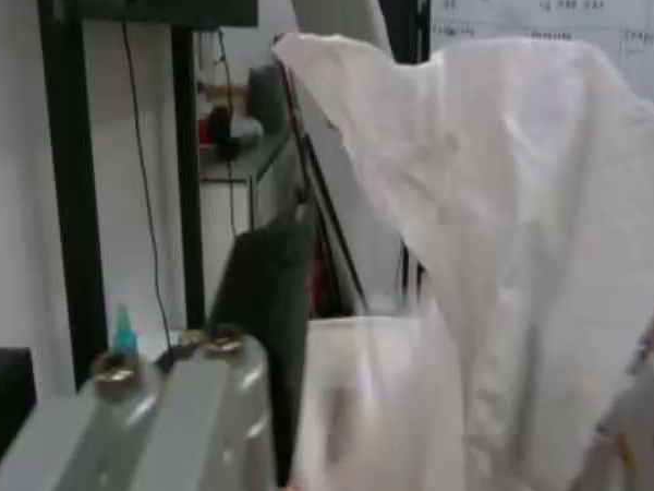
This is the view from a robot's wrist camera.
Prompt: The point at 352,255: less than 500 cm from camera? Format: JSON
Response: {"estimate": true}

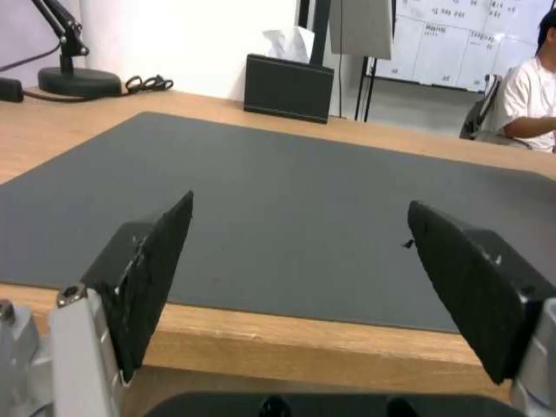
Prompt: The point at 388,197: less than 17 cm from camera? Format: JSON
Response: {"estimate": false}

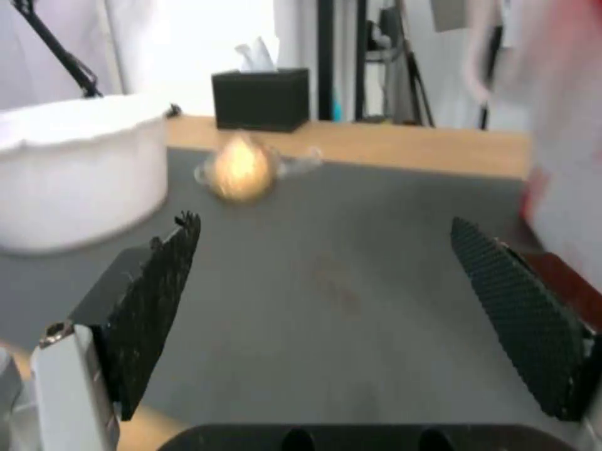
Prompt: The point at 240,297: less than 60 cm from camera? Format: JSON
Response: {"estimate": true}

